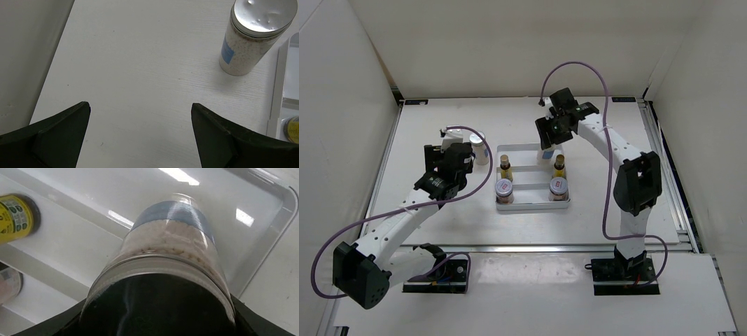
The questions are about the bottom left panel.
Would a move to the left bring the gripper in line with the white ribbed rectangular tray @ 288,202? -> no
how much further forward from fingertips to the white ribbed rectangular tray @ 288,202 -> 0.114 meters from the fingertips.
